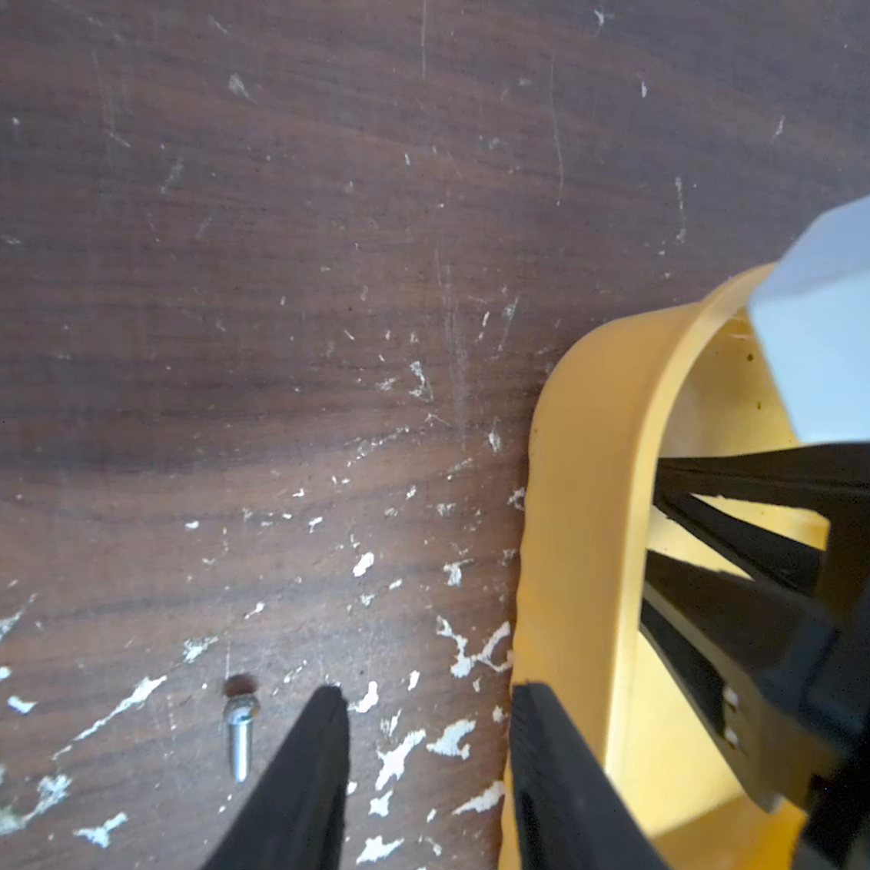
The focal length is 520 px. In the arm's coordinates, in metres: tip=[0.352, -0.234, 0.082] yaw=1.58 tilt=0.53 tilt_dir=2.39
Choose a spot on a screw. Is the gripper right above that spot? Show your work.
Screw: pixel (240, 710)
Where the gripper would land: (338, 574)
Error right in the picture ~ -0.030 m
Error up in the picture ~ -0.032 m
Picture right, in the arm's axes = (cos(yaw), sin(yaw)) = (cos(1.58), sin(1.58)) = (-0.009, 1.000)
Picture up, in the arm's axes = (-sin(yaw), cos(yaw)) = (-1.000, -0.009)
Move = error right * picture right + error up * picture up = -0.030 * (-0.009, 1.000) + (-0.032) * (-1.000, -0.009) = (0.032, -0.030) m
New position = tip + move = (0.352, -0.234) + (0.032, -0.030) = (0.384, -0.264) m
Distance to move = sqrt(0.032**2 + (-0.030)**2) = 0.044 m
Lined up (within 0.02 m)? 0.044 >= 0.02, so no
